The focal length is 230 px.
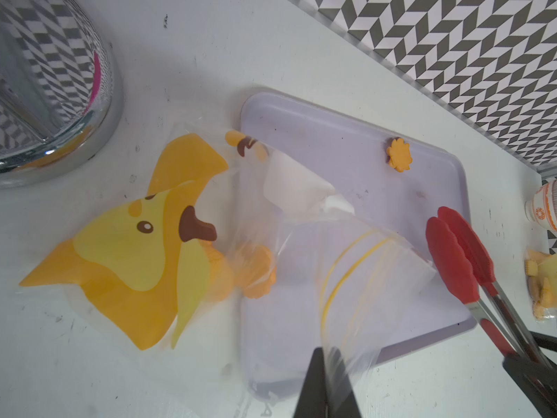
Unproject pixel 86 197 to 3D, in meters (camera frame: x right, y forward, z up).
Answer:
(-0.135, 0.188, 0.007)

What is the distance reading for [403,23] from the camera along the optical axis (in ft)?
1.041

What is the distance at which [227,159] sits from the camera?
23.0 cm

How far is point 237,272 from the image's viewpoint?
20.5 centimetres

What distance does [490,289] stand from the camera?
0.212 metres

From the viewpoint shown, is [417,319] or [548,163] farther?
[548,163]

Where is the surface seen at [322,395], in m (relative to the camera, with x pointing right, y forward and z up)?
(0.013, 0.065, -0.051)

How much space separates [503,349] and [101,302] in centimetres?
34.7

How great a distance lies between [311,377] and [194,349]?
0.508 ft

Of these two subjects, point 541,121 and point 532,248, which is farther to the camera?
point 532,248

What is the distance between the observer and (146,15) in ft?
0.745

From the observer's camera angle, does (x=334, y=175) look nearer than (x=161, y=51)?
No

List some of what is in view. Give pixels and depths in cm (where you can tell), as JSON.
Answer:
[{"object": "chrome rack", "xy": [34, 108], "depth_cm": 17.2}, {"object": "clear resealable bag", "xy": [324, 261]}]

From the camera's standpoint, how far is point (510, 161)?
50.2cm

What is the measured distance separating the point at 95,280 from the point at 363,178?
28.1 centimetres

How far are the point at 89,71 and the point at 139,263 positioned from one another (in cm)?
13.1

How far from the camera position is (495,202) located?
449 mm

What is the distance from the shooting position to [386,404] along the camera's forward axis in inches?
10.24
